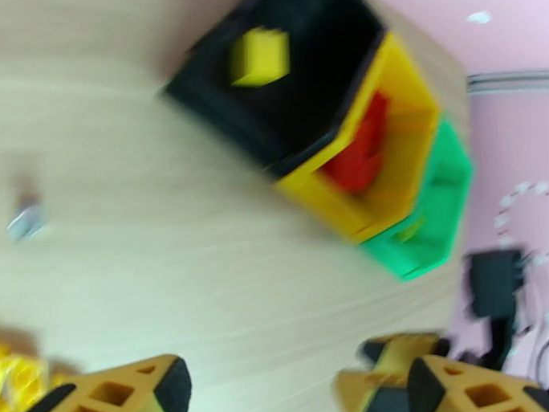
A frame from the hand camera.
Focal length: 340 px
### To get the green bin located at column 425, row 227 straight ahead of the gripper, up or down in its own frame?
To aim directly at the green bin located at column 425, row 227, the end effector must shift, in its own frame, down.

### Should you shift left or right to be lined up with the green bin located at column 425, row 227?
Should be right.

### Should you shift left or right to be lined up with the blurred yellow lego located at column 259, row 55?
Should be left.

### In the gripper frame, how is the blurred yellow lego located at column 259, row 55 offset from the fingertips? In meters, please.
It's 0.030 meters left, 0.079 meters up and 0.220 meters forward in the gripper's frame.

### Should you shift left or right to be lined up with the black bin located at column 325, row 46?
Should be right.

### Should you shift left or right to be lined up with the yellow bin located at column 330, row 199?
Should be right.

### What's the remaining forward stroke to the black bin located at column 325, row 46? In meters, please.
The black bin located at column 325, row 46 is 0.307 meters ahead.

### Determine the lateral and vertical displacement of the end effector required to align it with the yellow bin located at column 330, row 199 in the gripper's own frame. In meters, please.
In the tool frame, pointing the fingers straight at the yellow bin located at column 330, row 199 calls for a shift of 0.029 meters right and 0.046 meters down.

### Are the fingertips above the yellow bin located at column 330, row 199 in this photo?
No.

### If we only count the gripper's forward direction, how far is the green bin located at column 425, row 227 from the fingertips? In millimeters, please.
Estimated 308 millimeters.

